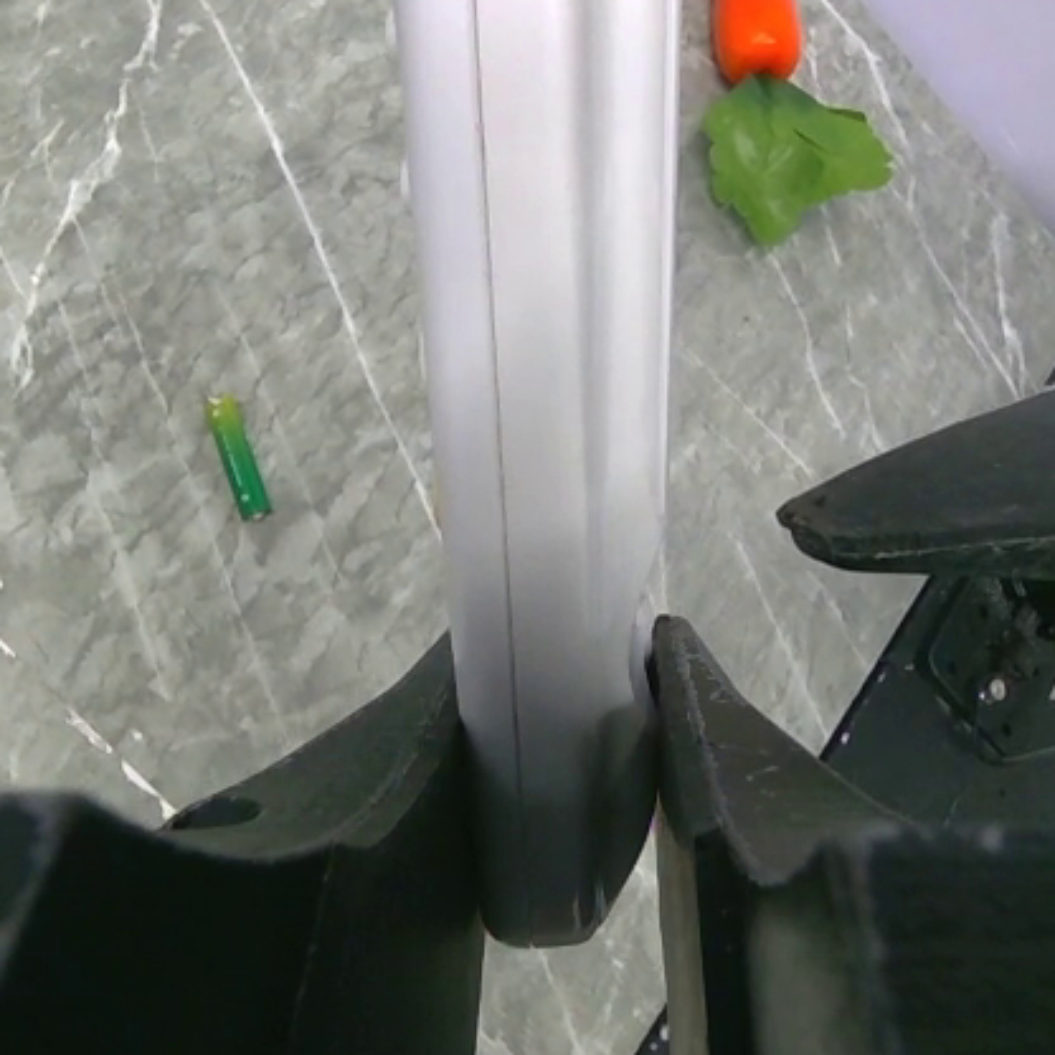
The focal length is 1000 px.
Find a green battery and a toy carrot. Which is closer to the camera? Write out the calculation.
Green battery: pixel (226, 419), depth: about 33.3 cm
Toy carrot: pixel (757, 16), depth: about 50.7 cm
Depths: 33.3 < 50.7
Closer to the camera: green battery
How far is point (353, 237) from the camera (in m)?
0.389
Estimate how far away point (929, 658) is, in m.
0.456
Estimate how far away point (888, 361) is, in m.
0.522
